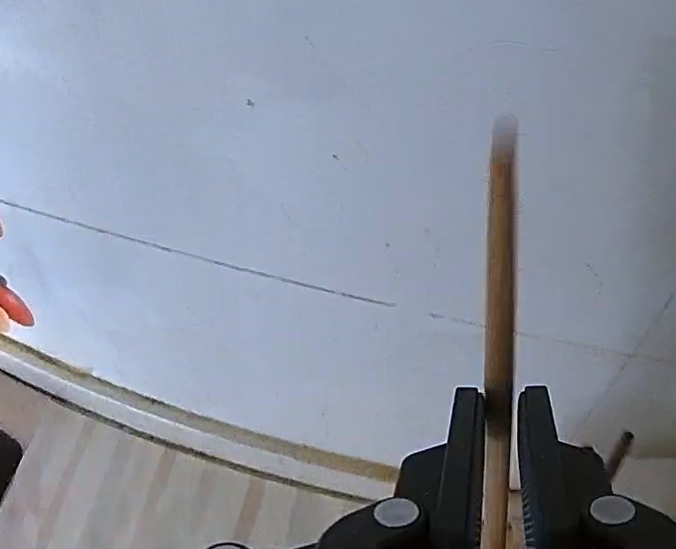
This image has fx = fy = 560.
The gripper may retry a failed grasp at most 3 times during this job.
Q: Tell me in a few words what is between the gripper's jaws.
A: a thin wooden stick
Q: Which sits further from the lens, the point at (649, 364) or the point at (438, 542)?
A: The point at (649, 364)
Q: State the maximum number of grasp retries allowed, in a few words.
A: 3 retries
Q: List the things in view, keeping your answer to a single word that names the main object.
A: Stick
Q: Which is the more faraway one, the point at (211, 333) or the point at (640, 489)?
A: The point at (211, 333)
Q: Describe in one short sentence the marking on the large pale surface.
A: A thin dark line runs across it, with a gap partway along.
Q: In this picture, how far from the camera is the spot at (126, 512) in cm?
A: 40.4 centimetres
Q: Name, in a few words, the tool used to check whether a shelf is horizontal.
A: a spirit level
